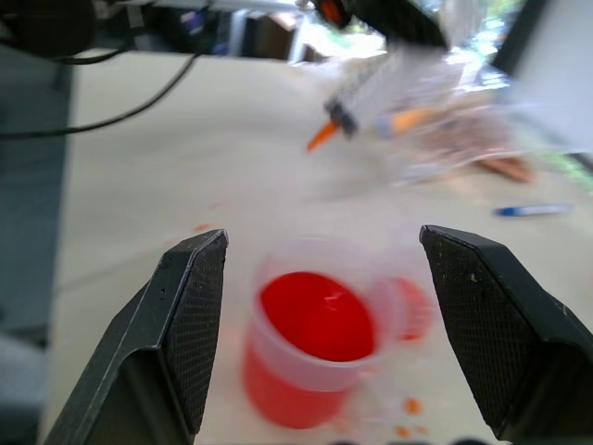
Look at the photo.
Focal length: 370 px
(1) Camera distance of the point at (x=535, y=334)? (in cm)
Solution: 5.8 centimeters
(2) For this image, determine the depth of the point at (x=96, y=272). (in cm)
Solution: 30.4 centimeters
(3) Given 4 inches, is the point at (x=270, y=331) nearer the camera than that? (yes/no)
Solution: no
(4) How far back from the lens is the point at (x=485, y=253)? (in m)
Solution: 0.074 meters
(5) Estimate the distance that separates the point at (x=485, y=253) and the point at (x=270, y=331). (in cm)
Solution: 15.0 centimeters
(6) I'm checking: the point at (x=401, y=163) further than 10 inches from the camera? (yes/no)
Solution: yes
